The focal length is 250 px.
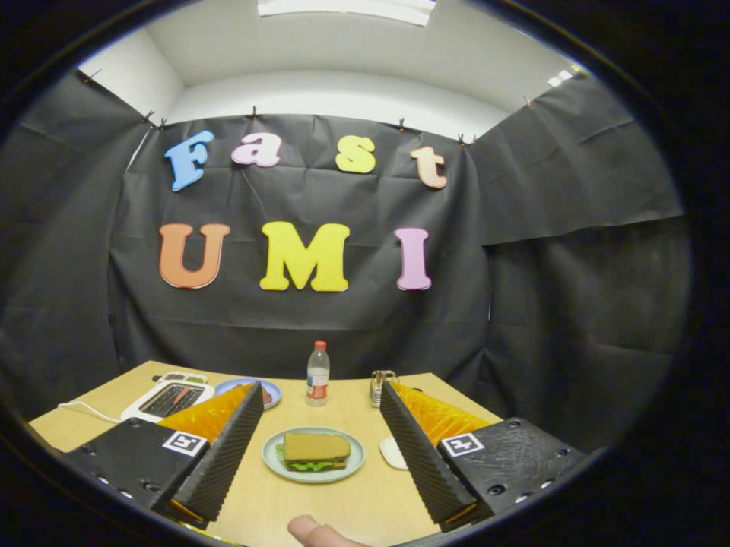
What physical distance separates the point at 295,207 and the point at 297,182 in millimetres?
137

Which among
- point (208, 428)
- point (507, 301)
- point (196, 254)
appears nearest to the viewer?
point (208, 428)

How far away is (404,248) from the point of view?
1094mm

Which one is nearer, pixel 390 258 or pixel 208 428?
pixel 208 428

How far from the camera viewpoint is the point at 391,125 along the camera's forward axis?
1.131 meters

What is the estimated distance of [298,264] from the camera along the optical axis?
973 millimetres

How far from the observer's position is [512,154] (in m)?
0.919

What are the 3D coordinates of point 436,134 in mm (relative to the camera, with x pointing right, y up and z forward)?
(461, 946, 1196)

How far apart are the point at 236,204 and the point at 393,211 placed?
705 mm

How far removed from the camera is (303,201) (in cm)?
98.9

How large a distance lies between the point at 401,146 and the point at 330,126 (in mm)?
395

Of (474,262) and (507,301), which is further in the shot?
(474,262)

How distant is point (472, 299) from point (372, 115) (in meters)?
1.249

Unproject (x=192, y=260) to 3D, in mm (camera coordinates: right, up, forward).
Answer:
(-699, 64, 823)

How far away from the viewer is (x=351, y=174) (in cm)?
105.9

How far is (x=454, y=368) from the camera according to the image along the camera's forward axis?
3.586 ft

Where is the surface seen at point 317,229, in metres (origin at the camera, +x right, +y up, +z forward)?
(-0.196, 0.212, 1.003)

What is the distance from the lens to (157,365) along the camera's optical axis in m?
0.640

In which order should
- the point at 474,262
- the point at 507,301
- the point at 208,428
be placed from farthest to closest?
the point at 474,262, the point at 507,301, the point at 208,428

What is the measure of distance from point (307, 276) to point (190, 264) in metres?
0.506

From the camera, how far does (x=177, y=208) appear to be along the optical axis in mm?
799

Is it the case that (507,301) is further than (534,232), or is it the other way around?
(507,301)

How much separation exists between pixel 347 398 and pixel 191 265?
840 millimetres
